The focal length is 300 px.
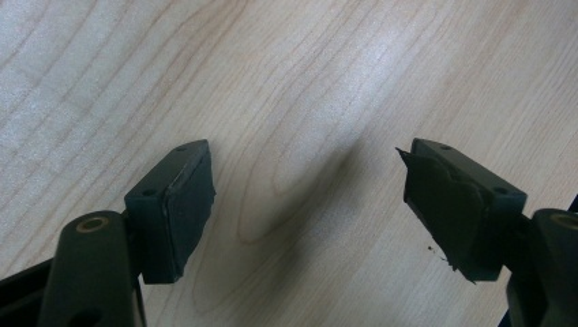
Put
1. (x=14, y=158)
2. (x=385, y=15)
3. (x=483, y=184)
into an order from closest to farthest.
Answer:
(x=483, y=184), (x=14, y=158), (x=385, y=15)

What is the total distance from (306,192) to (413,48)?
7.1cm

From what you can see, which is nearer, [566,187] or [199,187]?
[199,187]

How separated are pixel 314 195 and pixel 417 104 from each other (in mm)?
56

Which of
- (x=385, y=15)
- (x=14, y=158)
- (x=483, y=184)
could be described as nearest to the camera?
(x=483, y=184)

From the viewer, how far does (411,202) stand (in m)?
0.10

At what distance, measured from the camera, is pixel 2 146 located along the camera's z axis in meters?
0.09

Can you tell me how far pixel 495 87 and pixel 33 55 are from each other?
0.561ft

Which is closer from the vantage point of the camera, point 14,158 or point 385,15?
point 14,158

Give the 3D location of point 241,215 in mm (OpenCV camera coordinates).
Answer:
(-17, 19, 108)

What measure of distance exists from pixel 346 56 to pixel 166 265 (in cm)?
9.1

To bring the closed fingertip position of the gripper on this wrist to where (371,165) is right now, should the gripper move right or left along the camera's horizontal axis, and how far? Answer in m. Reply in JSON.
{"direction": "right", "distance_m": 0.023}

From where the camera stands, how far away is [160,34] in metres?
0.10

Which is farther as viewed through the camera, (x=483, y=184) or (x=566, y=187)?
(x=566, y=187)

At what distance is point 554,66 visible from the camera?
0.13 m

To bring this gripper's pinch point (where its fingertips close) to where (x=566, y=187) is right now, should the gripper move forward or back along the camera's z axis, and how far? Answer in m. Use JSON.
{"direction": "forward", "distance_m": 0.030}

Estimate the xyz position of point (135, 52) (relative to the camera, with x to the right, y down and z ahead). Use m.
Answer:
(-0.049, -0.036, 0.094)

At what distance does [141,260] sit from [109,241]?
0.01 metres

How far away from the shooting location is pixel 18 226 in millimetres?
92

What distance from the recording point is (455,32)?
0.12 meters

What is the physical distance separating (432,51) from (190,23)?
93 mm

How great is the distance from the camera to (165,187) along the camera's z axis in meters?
0.07

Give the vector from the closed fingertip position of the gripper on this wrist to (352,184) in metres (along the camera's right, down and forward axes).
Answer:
(0.015, 0.001, 0.003)

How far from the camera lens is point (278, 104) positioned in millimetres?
106

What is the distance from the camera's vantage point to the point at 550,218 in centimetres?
6.3

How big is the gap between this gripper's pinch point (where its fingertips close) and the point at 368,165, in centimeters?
2.3

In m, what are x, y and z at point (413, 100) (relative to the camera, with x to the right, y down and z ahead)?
(0.050, -0.026, 0.119)
